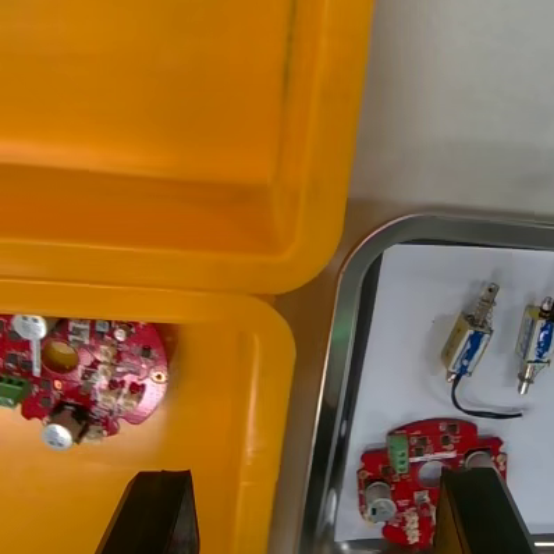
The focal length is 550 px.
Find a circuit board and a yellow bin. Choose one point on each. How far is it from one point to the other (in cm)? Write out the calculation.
Circuit board: at (404, 482), depth ≈ 32.5 cm
Yellow bin: at (184, 42), depth ≈ 22.8 cm
Offset across the image ≈ 25.3 cm
Depth offset = 32.5 − 22.8 = 9.7 cm
Total distance = √(offset across the image² + depth offset²) = √(25.3² + 9.7²) = 27.1 cm
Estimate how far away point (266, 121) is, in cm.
24.3
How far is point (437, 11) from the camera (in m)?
0.234
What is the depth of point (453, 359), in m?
0.286
